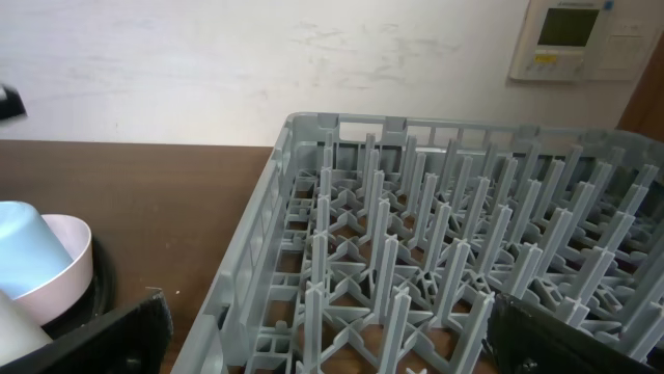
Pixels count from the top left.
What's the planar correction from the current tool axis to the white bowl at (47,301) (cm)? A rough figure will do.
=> Move the gripper 22 cm left and 12 cm down.
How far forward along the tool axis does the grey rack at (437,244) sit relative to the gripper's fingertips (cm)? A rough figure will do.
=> It's 19 cm.
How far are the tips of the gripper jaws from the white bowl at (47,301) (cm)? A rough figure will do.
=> approx 28 cm
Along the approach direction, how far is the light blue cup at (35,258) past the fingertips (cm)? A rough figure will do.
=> 14 cm.
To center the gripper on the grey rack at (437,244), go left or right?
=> right
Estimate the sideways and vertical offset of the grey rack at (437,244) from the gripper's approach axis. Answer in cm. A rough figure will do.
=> The sideways and vertical offset from the gripper's axis to the grey rack at (437,244) is 10 cm right and 11 cm down.
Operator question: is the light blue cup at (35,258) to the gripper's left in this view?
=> Yes
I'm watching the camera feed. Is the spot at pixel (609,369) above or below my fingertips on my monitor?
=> The spot at pixel (609,369) appears below the fingertips in the frame.
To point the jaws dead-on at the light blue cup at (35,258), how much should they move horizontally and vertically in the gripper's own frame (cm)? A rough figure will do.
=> You'd move 23 cm left and 9 cm down.
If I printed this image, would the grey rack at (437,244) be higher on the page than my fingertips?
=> Yes.
